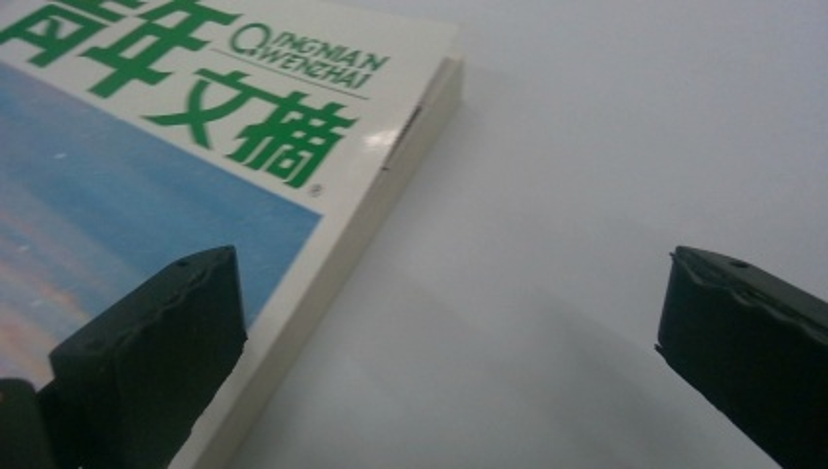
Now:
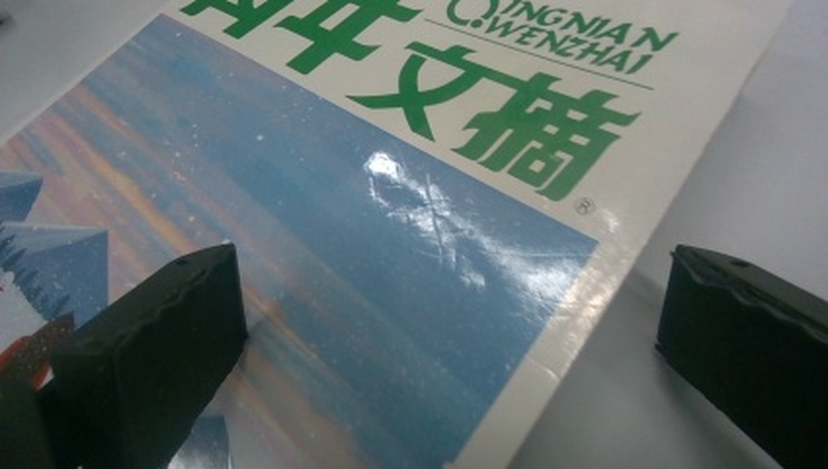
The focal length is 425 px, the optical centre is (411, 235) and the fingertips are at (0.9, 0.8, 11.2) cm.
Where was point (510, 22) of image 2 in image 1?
[277, 51]
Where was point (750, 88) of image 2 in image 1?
[467, 97]
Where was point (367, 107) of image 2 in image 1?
[158, 125]
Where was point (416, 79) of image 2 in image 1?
[201, 99]
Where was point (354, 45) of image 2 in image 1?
[151, 72]
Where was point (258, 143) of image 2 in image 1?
[58, 161]
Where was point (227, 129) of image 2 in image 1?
[28, 151]
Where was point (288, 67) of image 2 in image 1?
[88, 92]
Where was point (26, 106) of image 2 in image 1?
out of view
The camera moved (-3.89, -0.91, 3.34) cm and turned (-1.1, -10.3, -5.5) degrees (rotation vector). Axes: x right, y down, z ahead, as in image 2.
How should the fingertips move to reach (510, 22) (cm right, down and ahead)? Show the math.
Same point in image 1: (277, 51)
Lens distortion: small
Corrected for the turn = (277, 51) rotated by (1.1, 10.3, 5.5) degrees = (374, 40)
Disparity in x = 374 - 510 = -136 px
Pixels from centre = 374 - 411 = -37 px
Depth = (focal length * move right - pixels from centre * move ahead) / disparity = (425 * (-3.89) - (-37) * 3.34) / (-136) = (-1653.25 - (-123.58)) / (-136) = -1529.67 / (-136) = 11.2 cm
Right of the camera = (x - centre x) * depth / focal length = (510 - 411) * 11.2 / 425 = 2.6 cm
Down from the camera = (y - centre y) * depth / focal length = (22 - 235) * 11.2 / 425 = -5.6 cm
From the fingertips = (right, down, depth) - fingertips = (2.6, -5.6, 11.2) - (0.9, 0.8, 11.2) = (1.7, -6.4, 0.0) cm
Between the fingers? no
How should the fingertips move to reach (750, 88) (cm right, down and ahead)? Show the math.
Same point in image 1: (467, 97)
Lens distortion: small
Corrected for the turn = (467, 97) rotated by (1.1, 10.3, 5.5) degrees = (562, 92)
Disparity in x = 562 - 750 = -188 px
Pixels from centre = 562 - 411 = 151 px
Depth = (focal length * move right - pixels from centre * move ahead) / disparity = (425 * (-3.89) - 151 * 3.34) / (-188) = (-1653.25 - 504.34) / (-188) = -2157.59 / (-188) = 11.5 cm
Right of the camera = (x - centre x) * depth / focal length = (750 - 411) * 11.5 / 425 = 9.2 cm
Down from the camera = (y - centre y) * depth / focal length = (88 - 235) * 11.5 / 425 = -4.0 cm
From the fingertips = (right, down, depth) - fingertips = (9.2, -4.0, 11.5) - (0.9, 0.8, 11.2) = (8.3, -4.8, 0.3) cm
Between the fingers? no
